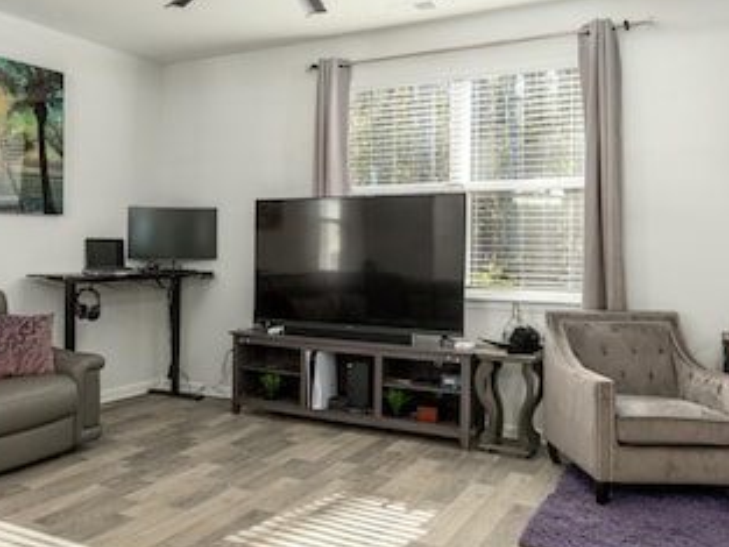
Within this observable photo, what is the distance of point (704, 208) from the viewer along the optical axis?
4.43 meters

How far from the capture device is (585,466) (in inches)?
148

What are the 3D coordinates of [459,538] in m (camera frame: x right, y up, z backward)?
(0.38, -1.12, -3.19)

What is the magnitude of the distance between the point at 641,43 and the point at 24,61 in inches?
156

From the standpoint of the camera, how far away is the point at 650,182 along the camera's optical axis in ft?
14.8

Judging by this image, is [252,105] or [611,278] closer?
[611,278]

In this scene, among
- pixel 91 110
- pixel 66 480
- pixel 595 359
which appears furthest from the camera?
pixel 91 110

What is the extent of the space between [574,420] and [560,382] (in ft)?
0.84

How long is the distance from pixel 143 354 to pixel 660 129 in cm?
403

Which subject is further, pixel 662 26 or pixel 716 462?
pixel 662 26

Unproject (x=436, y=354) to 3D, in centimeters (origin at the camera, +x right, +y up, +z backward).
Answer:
(41, -49, -452)

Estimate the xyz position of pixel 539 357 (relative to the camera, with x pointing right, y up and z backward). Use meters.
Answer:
(0.99, -0.48, -4.45)

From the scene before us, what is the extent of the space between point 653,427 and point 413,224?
72.2 inches

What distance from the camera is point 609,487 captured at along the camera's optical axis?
12.0ft

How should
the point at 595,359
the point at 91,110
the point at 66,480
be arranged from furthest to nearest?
the point at 91,110 → the point at 595,359 → the point at 66,480

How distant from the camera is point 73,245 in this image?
5166 mm

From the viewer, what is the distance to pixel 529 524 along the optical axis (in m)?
3.35

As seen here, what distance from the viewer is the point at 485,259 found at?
16.2 ft

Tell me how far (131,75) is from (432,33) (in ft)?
8.02

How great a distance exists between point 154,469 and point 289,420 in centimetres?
139

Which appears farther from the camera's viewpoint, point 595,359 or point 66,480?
point 595,359

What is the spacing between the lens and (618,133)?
14.7 ft

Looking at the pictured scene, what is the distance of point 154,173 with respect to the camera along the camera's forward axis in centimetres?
598
